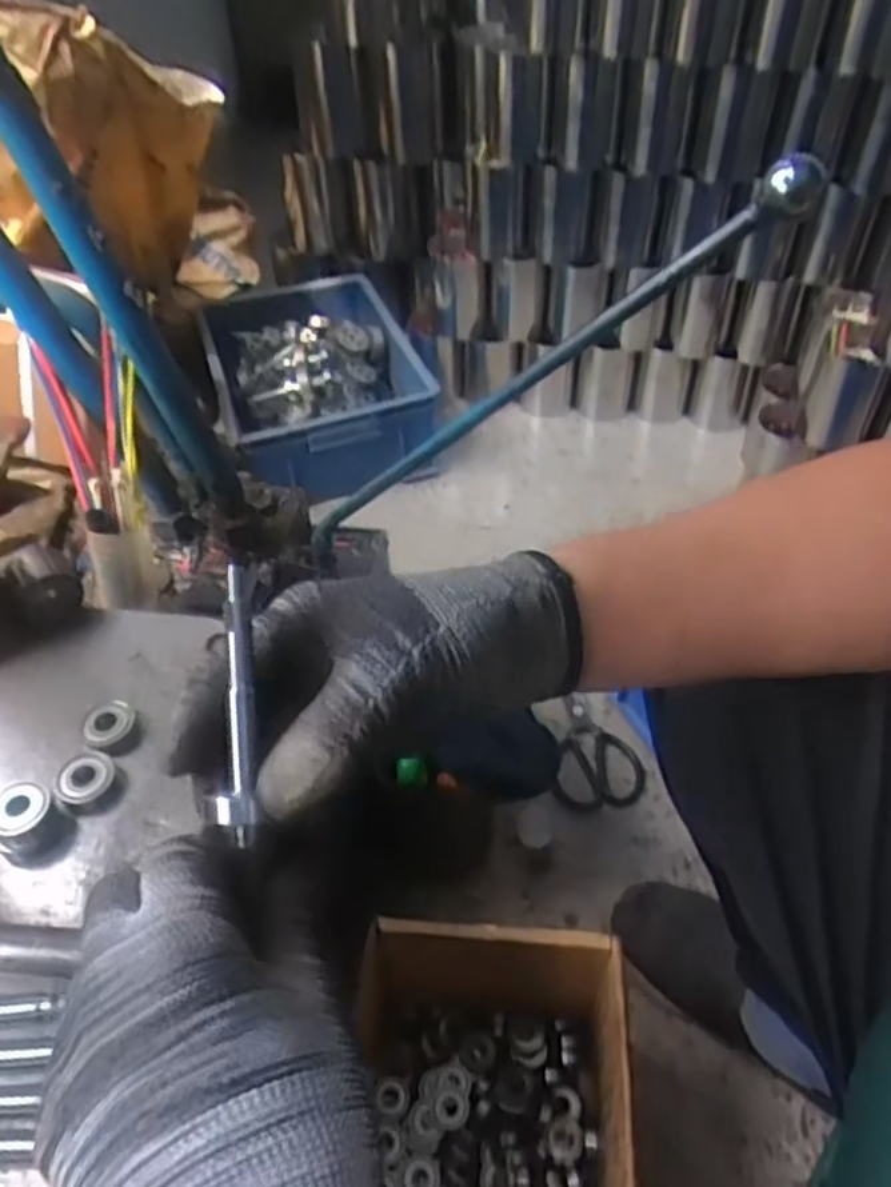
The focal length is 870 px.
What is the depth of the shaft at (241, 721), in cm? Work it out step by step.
Edge pixels: (236, 562), (236, 845)
Physical size ≈ 10.2 cm
Size in the image = 845 - 562 = 283 px
Depth = focal length · physical size / size in the image = 870 · 10.2 / 283 = 31.4 cm
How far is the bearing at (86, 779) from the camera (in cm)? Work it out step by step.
Edge pixels: (55, 784), (124, 784)
Physical size ≈ 3.6 cm
Size in the image = 124 - 55 = 69 px
Depth = focal length · physical size / size in the image = 870 · 3.6 / 69 = 45.4 cm
